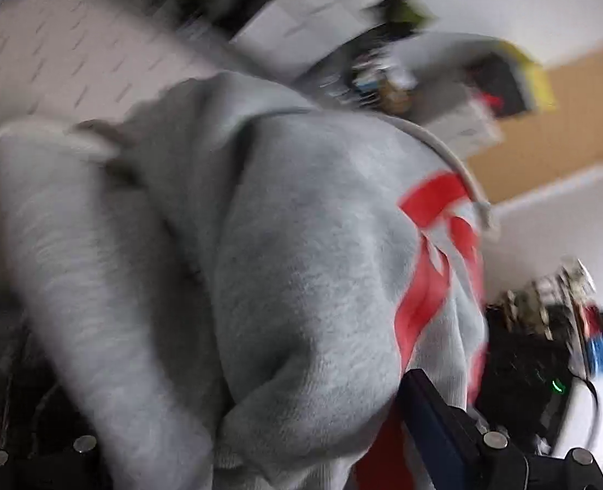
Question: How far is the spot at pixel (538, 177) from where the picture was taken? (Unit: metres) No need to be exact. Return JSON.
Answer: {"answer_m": 1.9}

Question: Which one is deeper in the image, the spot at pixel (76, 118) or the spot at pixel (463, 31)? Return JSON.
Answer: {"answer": "spot at pixel (463, 31)"}

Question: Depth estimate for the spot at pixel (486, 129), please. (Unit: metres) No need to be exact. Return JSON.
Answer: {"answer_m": 1.2}

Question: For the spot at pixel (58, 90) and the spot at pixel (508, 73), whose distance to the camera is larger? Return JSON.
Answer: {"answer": "spot at pixel (508, 73)"}

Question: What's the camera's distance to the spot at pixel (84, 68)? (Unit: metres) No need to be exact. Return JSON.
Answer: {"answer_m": 0.8}

